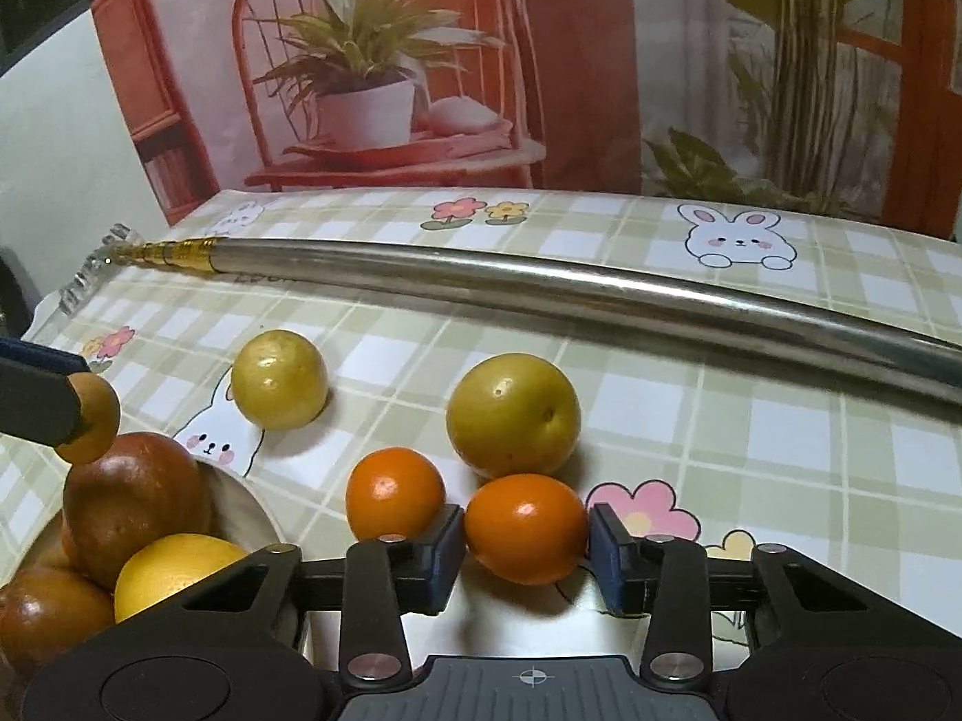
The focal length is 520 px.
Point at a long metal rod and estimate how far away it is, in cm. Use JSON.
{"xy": [619, 294], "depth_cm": 24.1}
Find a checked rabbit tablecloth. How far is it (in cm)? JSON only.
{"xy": [826, 465], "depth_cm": 18.9}
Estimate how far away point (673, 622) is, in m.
0.069
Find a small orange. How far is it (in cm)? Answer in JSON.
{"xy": [527, 528], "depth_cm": 13.3}
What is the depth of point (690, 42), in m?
0.435
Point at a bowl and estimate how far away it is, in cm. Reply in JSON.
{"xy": [257, 509], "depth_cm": 17.7}
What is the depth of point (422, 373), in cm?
25.5
